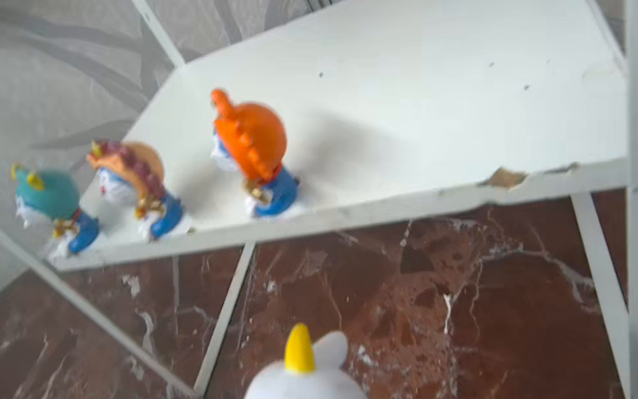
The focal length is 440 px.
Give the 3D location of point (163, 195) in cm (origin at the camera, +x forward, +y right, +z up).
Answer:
(19.7, -7.1, 0.2)

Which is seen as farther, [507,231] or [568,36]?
[507,231]

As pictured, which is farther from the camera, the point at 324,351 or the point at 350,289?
the point at 350,289

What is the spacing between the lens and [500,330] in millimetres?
283

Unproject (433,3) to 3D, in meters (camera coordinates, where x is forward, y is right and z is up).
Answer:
(0.246, 0.064, 0.103)

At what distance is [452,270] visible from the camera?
0.325 metres

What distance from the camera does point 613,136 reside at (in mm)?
135

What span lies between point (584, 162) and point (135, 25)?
676 mm

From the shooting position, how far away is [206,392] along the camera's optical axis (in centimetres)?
34.5

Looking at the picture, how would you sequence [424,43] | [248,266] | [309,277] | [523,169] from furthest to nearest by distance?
[248,266] > [309,277] > [424,43] > [523,169]

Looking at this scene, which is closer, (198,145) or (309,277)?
(198,145)

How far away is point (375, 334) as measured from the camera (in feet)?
1.041

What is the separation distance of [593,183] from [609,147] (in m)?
0.011

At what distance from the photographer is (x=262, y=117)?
0.522 feet

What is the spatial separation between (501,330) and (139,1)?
34.8 centimetres

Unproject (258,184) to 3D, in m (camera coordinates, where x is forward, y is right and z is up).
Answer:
(0.160, -0.023, 0.005)

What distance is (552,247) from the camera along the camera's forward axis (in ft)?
0.998

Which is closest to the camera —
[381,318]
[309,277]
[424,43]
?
[424,43]

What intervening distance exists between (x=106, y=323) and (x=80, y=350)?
214 mm

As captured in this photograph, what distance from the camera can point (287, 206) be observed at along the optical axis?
17.7 centimetres

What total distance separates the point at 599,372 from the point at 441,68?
7.00 inches

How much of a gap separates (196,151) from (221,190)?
0.167 feet

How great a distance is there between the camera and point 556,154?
0.457ft
